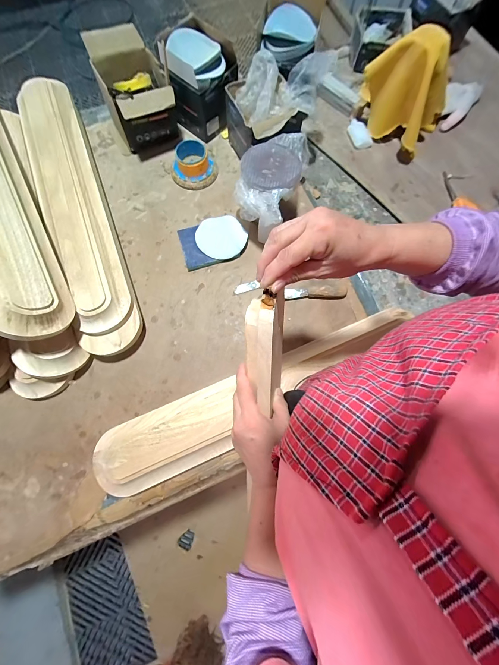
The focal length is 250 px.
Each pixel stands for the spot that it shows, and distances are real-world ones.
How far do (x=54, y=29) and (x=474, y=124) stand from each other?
2.498 metres

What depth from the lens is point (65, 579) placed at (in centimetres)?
99.7

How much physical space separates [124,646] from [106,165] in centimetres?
165.1

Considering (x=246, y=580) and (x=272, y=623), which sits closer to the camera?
(x=272, y=623)

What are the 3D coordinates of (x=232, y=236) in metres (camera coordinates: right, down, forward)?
(-0.039, -0.214, 0.562)

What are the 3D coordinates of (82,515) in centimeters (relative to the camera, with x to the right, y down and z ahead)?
(-30.0, 32.9, 45.2)

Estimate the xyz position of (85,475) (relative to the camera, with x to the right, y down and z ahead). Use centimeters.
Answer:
(-30.5, 26.6, 46.9)

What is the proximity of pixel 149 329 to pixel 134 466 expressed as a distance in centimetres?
25.8

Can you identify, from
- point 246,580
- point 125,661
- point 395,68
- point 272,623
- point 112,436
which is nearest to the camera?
point 272,623

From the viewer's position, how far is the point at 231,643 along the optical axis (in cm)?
21.7

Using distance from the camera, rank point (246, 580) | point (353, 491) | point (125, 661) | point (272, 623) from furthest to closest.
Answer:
point (125, 661) > point (246, 580) > point (272, 623) > point (353, 491)

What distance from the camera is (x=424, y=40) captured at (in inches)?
18.87

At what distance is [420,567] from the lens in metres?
0.105

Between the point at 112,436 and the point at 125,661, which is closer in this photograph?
the point at 112,436

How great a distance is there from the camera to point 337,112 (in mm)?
661

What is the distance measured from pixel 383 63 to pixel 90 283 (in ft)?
2.453

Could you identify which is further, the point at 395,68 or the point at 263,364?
the point at 395,68

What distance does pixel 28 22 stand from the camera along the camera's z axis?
1.615 metres

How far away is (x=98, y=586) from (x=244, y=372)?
132.2 centimetres

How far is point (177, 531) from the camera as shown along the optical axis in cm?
104.5

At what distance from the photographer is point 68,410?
0.495m

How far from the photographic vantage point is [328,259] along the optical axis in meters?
0.245

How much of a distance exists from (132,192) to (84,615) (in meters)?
1.540
